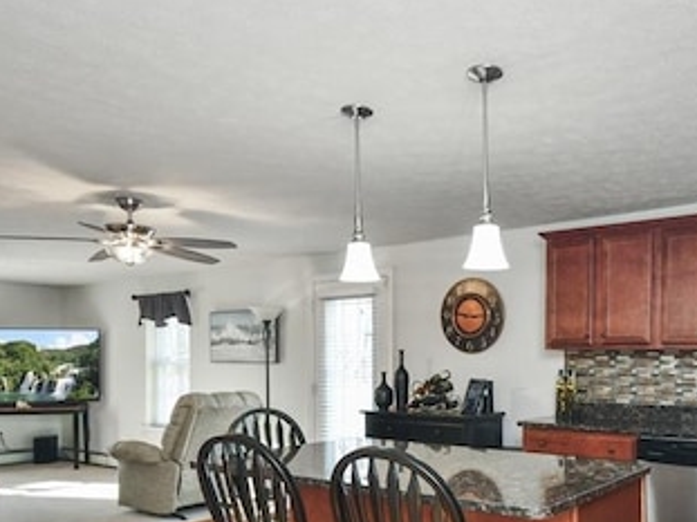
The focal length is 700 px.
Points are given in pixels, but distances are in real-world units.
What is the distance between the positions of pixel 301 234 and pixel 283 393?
6.64ft

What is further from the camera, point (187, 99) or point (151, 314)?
point (151, 314)

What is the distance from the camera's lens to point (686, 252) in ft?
13.2

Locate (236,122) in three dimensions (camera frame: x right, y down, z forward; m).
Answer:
(-0.45, -0.57, 3.22)

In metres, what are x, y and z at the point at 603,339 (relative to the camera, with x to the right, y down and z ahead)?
(1.67, 0.51, 4.33)

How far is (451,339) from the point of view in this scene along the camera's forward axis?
18.4 feet

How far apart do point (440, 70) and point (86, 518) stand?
5.15 metres

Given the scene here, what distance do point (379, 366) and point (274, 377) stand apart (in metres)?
1.49

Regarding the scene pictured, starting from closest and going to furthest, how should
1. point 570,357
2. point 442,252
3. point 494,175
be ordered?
1. point 494,175
2. point 570,357
3. point 442,252

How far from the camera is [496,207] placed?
4559 mm

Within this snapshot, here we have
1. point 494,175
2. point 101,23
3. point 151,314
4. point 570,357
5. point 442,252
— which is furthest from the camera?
point 151,314

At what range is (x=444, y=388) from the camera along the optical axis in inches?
212

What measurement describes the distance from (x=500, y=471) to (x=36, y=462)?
8.45 metres

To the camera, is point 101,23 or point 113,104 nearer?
point 101,23

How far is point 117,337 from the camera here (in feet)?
31.0

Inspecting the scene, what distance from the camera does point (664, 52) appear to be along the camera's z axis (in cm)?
226

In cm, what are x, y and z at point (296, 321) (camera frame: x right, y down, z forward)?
(-47, 62, 707)

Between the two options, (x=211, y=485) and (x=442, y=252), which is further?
(x=442, y=252)

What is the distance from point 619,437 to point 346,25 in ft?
9.28

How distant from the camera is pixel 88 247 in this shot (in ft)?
22.1

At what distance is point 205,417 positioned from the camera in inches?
236

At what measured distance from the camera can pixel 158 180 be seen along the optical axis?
4.29m

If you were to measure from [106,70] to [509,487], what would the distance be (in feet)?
6.58
